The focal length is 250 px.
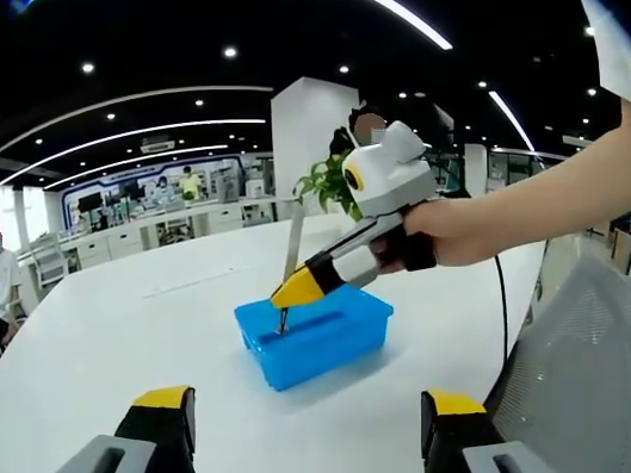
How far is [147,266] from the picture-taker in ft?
2.28

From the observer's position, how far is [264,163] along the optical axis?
5445 millimetres

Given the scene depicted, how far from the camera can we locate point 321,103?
3045 mm

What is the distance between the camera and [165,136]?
175.80 inches

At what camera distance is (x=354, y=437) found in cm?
16.0

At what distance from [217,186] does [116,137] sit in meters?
2.75

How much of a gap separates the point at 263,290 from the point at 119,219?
5.42 metres

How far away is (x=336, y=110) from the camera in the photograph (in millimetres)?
3170

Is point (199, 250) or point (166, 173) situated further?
point (166, 173)

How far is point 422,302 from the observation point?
1.285 ft

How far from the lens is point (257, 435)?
164 millimetres

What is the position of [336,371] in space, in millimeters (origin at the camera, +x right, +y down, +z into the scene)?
(24, 148, 249)

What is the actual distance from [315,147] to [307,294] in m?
3.15

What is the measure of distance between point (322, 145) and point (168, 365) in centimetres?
320.2

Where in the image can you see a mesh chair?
(595, 367)

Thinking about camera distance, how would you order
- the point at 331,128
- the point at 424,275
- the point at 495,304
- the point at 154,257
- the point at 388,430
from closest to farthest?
the point at 388,430
the point at 495,304
the point at 424,275
the point at 154,257
the point at 331,128

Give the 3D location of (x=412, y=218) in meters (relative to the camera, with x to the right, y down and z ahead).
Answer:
(0.079, -0.016, 0.196)

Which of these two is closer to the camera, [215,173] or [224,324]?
[224,324]
